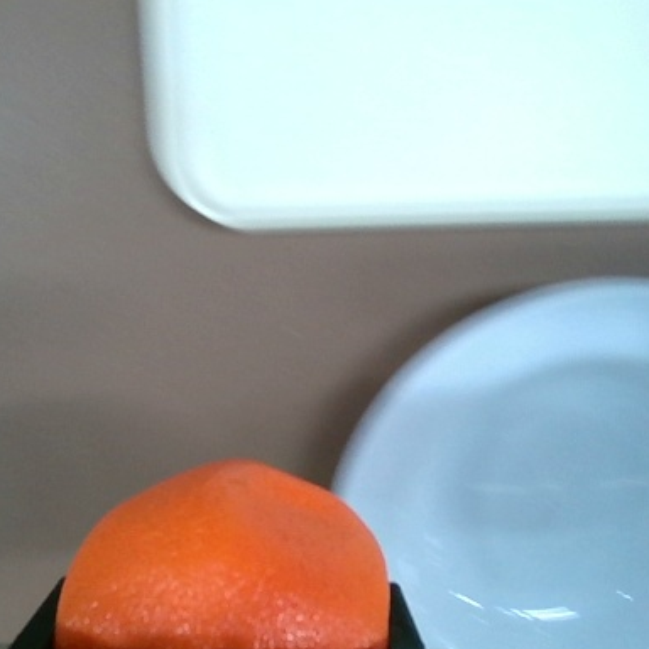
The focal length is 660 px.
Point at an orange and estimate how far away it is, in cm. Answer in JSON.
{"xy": [222, 622], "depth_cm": 12.0}
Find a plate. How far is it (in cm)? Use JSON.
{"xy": [575, 477], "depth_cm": 29.8}
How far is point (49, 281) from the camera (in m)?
0.279
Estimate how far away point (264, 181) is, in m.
0.264
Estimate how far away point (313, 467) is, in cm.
30.4
